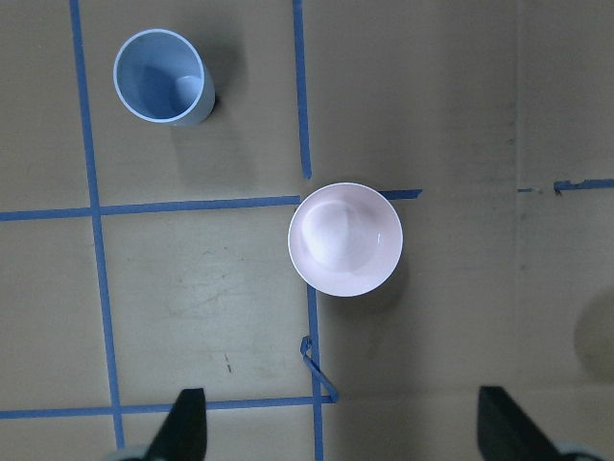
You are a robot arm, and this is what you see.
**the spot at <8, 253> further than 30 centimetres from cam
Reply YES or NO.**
YES

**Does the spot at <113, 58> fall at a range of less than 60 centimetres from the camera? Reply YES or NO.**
YES

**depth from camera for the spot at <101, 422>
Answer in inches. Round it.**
about 21 inches

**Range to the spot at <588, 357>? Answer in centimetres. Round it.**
about 53 centimetres

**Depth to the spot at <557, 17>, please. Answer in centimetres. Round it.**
about 48 centimetres

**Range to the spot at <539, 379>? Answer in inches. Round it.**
about 21 inches

